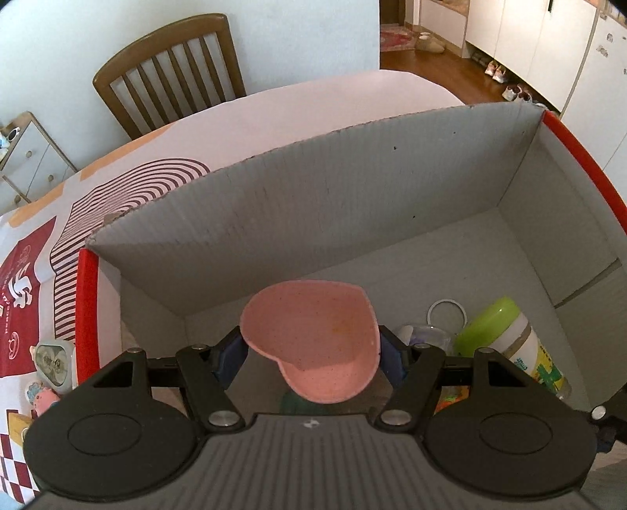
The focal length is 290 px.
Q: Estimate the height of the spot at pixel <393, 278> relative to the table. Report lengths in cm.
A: 0.0
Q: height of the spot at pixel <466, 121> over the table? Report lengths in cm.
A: 9.8
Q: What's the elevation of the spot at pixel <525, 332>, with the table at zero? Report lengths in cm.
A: 4.3
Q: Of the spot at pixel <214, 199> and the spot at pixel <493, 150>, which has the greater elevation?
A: spot at pixel <214, 199>
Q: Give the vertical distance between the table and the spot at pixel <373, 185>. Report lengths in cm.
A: 6.7
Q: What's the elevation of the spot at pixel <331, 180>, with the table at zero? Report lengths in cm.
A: 7.9
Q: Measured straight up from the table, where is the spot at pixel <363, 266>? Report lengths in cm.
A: 0.0
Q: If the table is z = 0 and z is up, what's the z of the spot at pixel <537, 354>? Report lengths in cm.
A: 4.3
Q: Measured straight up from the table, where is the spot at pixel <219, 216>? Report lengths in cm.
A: 8.2
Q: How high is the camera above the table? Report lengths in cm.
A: 18.6
